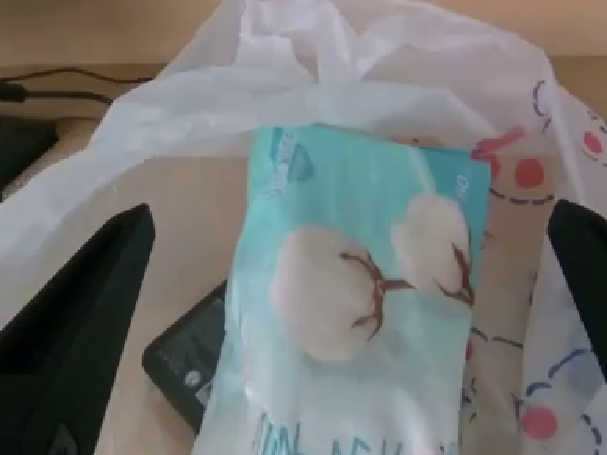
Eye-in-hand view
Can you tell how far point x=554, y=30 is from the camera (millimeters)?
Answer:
It's about 357 mm away.
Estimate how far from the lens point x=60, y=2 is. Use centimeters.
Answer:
I'd say 49.4 cm.
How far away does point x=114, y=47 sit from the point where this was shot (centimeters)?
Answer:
Close to 51.4 cm.
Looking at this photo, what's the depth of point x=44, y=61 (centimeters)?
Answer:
Maybe 56.5 cm.
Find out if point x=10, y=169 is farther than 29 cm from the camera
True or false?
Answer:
true
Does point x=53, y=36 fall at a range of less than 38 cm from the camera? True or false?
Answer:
false
